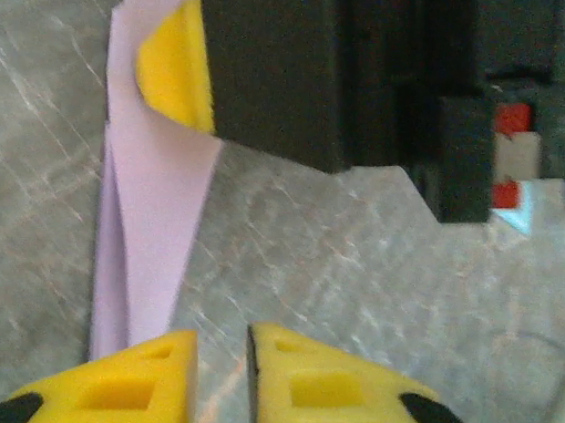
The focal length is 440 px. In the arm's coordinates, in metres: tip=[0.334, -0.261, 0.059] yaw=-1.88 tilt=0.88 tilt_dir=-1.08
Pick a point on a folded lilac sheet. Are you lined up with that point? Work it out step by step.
Folded lilac sheet: pixel (147, 219)
Going straight down, the gripper lands at: (127, 320)
Error right in the picture ≈ 0.005 m
Error up in the picture ≈ 0.030 m
Picture right, in the arm's axes = (cos(yaw), sin(yaw)) = (cos(-1.88), sin(-1.88)) = (-0.304, -0.953)
Picture up, in the arm's axes = (-sin(yaw), cos(yaw)) = (0.953, -0.304)
Move = error right × picture right + error up × picture up = 0.005 × (-0.304, -0.953) + 0.030 × (0.953, -0.304) = (0.027, -0.014) m
New position = tip + move = (0.334, -0.261) + (0.027, -0.014) = (0.361, -0.275) m
Distance to move = √(0.027² + (-0.014)²) = 0.030 m
Lined up (within 0.02 m)? 0.030 ≥ 0.02, so no
